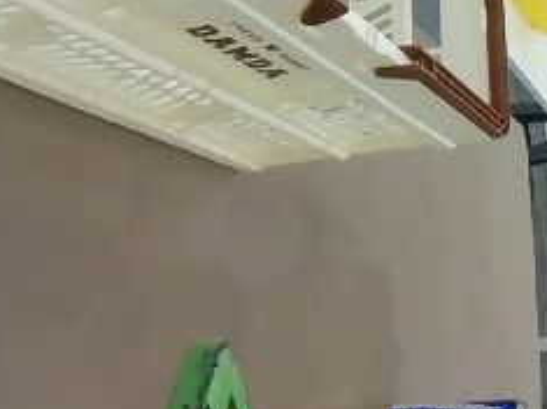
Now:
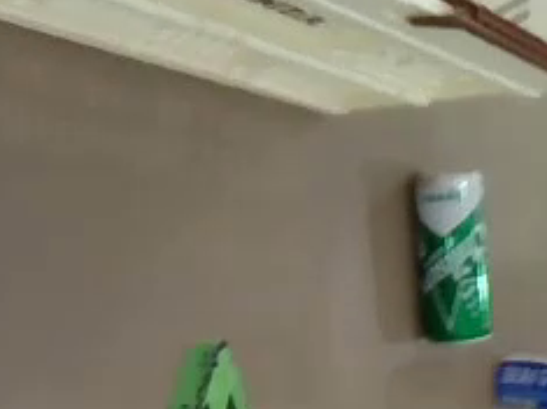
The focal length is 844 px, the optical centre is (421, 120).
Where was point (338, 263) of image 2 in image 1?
[254, 313]
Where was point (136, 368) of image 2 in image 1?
out of view
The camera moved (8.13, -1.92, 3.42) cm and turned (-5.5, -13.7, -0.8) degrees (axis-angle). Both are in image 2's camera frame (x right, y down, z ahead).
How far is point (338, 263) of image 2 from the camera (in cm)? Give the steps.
Match in image 1: (254, 313)
Lens distortion: too large to triangulate
Estimated depth: about 58.9 cm
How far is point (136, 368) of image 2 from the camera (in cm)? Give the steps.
Match in image 1: out of view, so can't triangulate
Estimated depth: about 44.4 cm
